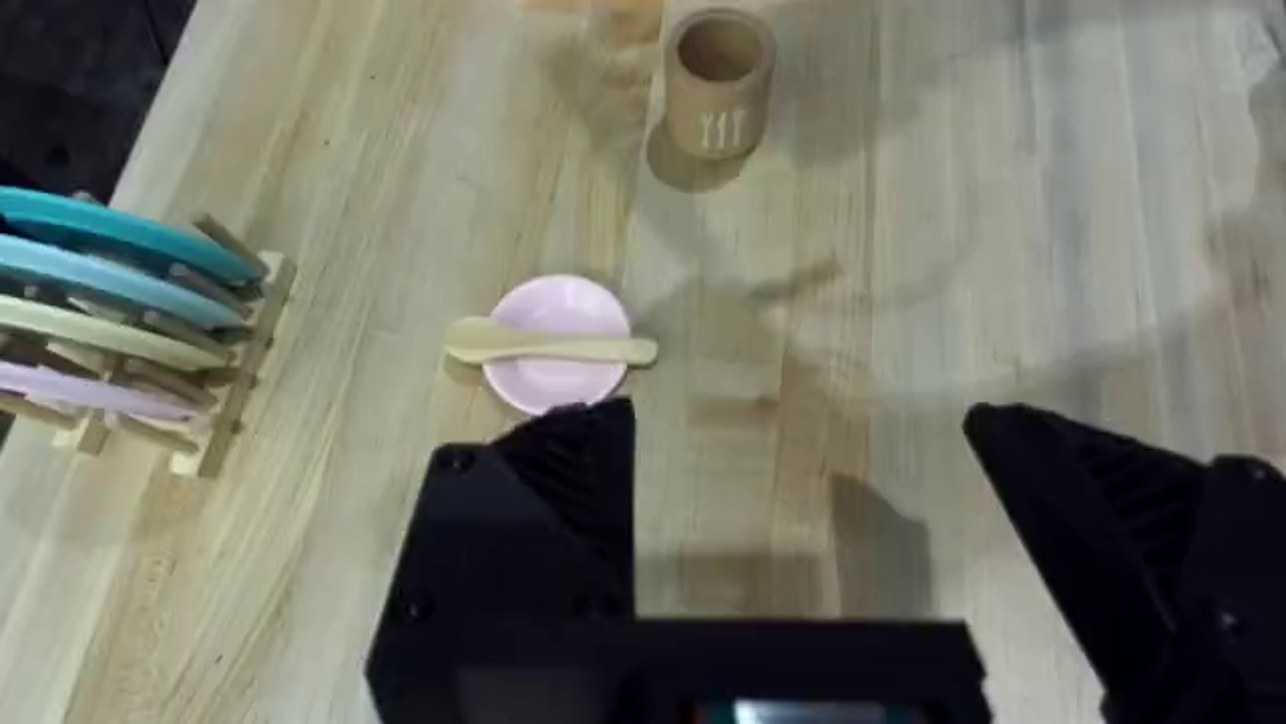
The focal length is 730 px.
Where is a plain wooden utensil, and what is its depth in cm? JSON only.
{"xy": [553, 346], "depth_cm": 37.9}
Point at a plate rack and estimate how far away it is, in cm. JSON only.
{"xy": [121, 302], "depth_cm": 31.1}
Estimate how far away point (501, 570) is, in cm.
11.5
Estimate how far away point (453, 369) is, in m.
0.393
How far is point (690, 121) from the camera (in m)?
0.408
